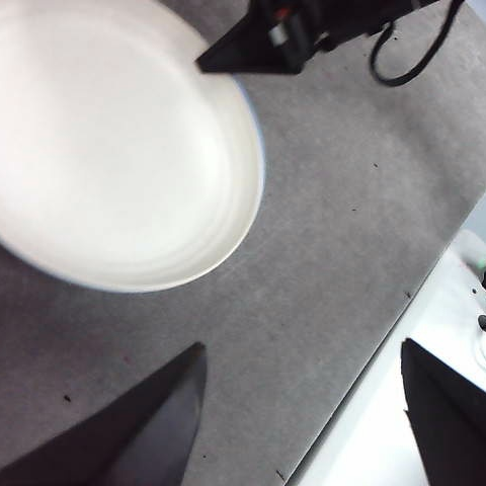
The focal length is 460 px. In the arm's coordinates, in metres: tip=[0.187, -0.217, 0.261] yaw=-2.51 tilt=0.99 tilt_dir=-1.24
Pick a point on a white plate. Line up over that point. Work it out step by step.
White plate: pixel (100, 152)
Spot straight below the gripper: (160, 467)
Error right in the picture ≈ -0.081 m
Error up in the picture ≈ 0.178 m
Picture right, in the arm's axes = (cos(yaw), sin(yaw)) = (cos(-2.51), sin(-2.51)) = (-0.807, -0.590)
Picture up, in the arm's axes = (-sin(yaw), cos(yaw)) = (0.590, -0.807)
Move = error right * picture right + error up * picture up = -0.081 * (-0.807, -0.590) + 0.178 * (0.590, -0.807) = (0.170, -0.096) m
New position = tip + move = (0.187, -0.217) + (0.170, -0.096) = (0.357, -0.313) m
Length of the move = sqrt(0.170^2 + (-0.096)^2) = 0.195 m
Lined up already (within 0.02 m)? 0.195 >= 0.02, so no
